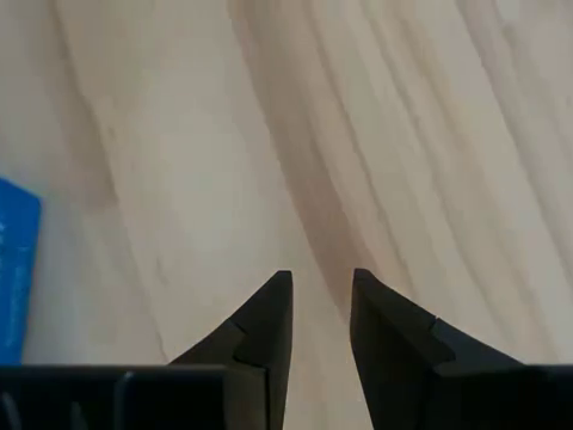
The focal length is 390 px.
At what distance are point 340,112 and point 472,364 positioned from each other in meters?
0.218

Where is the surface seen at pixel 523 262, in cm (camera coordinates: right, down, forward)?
(14.9, 3.0, 24.2)

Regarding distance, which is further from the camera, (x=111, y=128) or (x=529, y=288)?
(x=111, y=128)

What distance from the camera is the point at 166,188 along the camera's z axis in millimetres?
260

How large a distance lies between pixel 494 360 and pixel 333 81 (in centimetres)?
22.7

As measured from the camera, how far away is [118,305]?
25.6cm

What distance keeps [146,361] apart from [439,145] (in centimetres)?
23.8

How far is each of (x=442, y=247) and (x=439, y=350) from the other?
198 mm

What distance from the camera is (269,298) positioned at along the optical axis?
0.085 meters

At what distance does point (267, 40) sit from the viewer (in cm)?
26.3

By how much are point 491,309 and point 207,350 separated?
231 mm

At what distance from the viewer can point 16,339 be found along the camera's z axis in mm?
245

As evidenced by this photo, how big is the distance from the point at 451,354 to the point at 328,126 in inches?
8.30

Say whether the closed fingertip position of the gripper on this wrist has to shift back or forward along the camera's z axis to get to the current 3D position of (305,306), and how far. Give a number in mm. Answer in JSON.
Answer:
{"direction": "forward", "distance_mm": 140}

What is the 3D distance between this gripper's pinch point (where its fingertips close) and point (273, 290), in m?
0.024

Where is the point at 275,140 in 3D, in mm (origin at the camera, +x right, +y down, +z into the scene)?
(-8, -49, 257)

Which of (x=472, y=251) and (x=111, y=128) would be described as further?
(x=111, y=128)

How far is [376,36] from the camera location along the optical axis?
0.847 feet

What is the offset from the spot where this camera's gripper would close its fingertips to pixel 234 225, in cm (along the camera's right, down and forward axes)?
(-4.4, -1.3, 14.6)

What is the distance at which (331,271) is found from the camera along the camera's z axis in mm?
249

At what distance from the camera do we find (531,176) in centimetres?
24.6

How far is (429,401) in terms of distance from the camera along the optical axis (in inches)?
2.38

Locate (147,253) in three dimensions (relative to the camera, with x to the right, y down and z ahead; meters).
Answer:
(-0.093, 0.026, 0.257)

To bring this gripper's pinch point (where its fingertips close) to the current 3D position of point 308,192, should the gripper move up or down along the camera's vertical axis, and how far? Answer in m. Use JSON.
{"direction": "up", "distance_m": 0.034}
